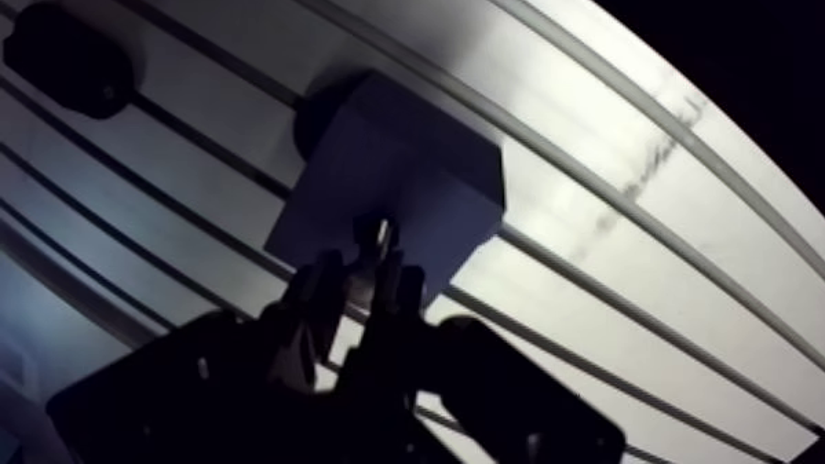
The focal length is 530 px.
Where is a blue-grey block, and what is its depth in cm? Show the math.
Position in the image: (400, 164)
Opposite edges: (308, 161), (501, 217)
Span in pixels = sqrt((501 - 308)**2 + (217 - 161)**2) = 201 px
Actual span ~ 7.7 cm
Distance from the camera = focal length * actual span / span in pixels = 530 * 7.7 / 201 = 20.3 cm
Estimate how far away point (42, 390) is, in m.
0.376
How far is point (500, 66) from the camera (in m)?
0.245
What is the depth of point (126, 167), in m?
0.283
